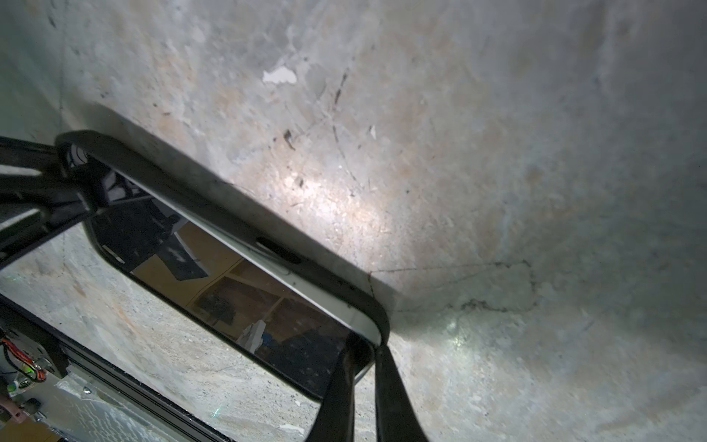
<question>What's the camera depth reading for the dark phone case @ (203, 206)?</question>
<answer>Approximately 97 mm</answer>
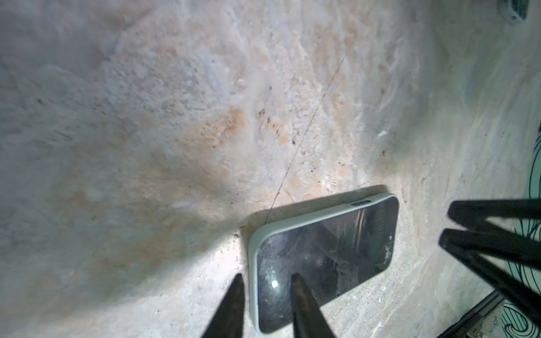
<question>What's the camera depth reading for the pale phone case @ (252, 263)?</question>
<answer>Approximately 117 mm</answer>
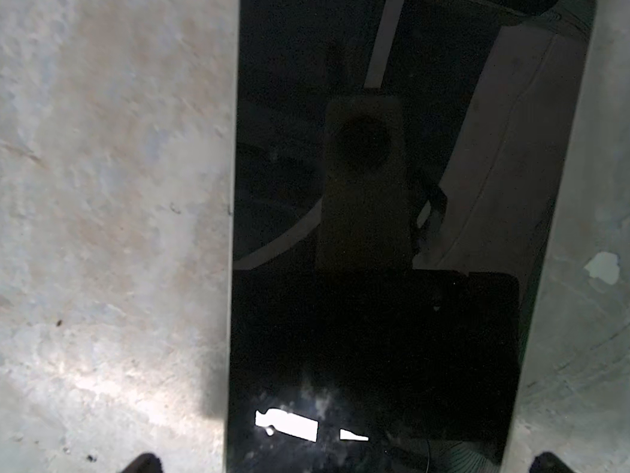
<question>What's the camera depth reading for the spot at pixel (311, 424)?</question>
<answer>Approximately 101 mm</answer>
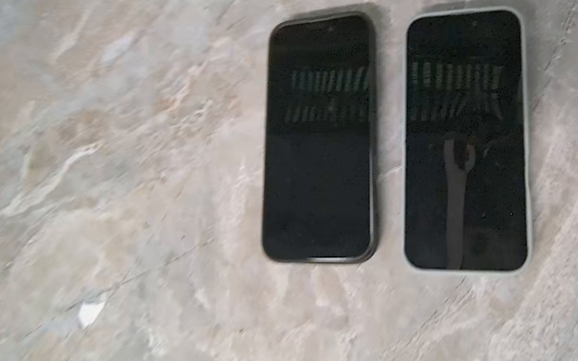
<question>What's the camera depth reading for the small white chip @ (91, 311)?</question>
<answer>Approximately 334 mm</answer>
